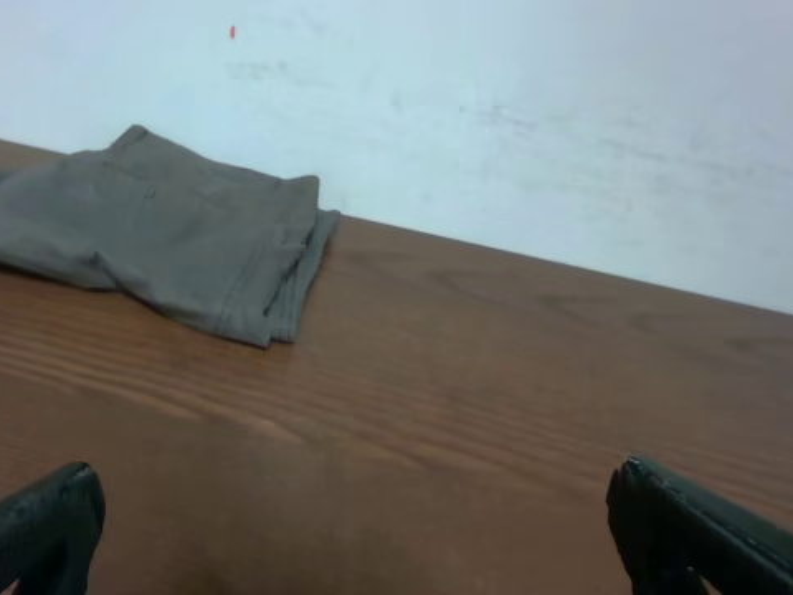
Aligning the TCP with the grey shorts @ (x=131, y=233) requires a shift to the left.
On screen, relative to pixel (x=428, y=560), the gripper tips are higher.
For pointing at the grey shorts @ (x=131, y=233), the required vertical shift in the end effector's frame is down.
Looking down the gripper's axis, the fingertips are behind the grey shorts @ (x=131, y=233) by 12.6 in.
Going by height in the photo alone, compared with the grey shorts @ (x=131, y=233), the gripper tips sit lower.
